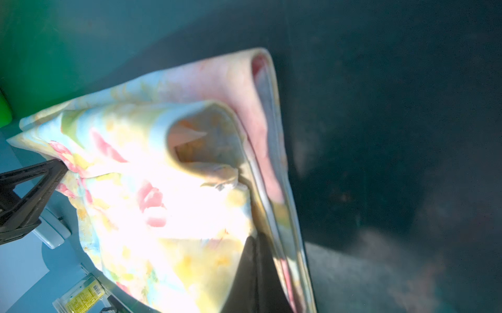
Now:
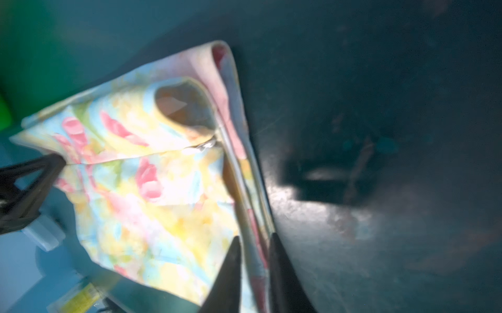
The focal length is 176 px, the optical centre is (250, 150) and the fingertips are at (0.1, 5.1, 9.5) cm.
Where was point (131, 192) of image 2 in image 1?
[132, 214]
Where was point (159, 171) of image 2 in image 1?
[165, 197]
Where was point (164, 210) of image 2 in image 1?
[167, 244]
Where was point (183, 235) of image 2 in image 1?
[189, 278]
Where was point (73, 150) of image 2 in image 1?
[72, 158]
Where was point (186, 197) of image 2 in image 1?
[197, 232]
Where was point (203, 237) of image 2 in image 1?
[216, 281]
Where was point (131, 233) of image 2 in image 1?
[133, 253]
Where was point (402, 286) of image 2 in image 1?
out of view
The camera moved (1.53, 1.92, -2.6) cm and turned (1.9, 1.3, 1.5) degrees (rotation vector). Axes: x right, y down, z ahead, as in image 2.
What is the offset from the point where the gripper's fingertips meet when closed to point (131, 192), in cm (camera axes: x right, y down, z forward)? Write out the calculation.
Match in image 1: (132, 214)
Lens distortion: small
With the camera's turn undone = (132, 214) rotated by (-1.9, -1.3, -1.5) degrees = (126, 225)
Shift in y = 225 - 192 = 33 px
Pixels from centre = 225 - 150 = 75 px
Depth = (focal length * move down - pixels from centre * move ahead) / shift = (176 * 1.92 - 75 * (-2.6)) / 33 = (337.92 - (-195)) / 33 = 532.92 / 33 = 16.1 cm
Right of the camera: about -10.9 cm
Down from the camera: about 3.6 cm
Offset = (right, down, depth) - fingertips = (-10.9, 3.6, 16.1) - (0.1, 5.1, 9.5) = (-11.0, -1.5, 6.6) cm
Would closing now pinch that exact spot? no
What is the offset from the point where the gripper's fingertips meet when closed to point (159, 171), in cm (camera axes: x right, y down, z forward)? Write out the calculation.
Match in image 1: (165, 197)
Lens distortion: small
With the camera's turn undone = (165, 197) rotated by (-1.9, -1.3, -1.5) degrees = (161, 206)
Shift in y = 206 - 171 = 35 px
Pixels from centre = 206 - 150 = 56 px
Depth = (focal length * move down - pixels from centre * move ahead) / shift = (176 * 1.92 - 56 * (-2.6)) / 35 = (337.92 - (-145.6)) / 35 = 483.52 / 35 = 13.8 cm
Right of the camera: about -7.1 cm
Down from the camera: about 1.5 cm
Offset = (right, down, depth) - fingertips = (-7.1, 1.5, 13.8) - (0.1, 5.1, 9.5) = (-7.2, -3.6, 4.3) cm
Would closing now pinch that exact spot? no
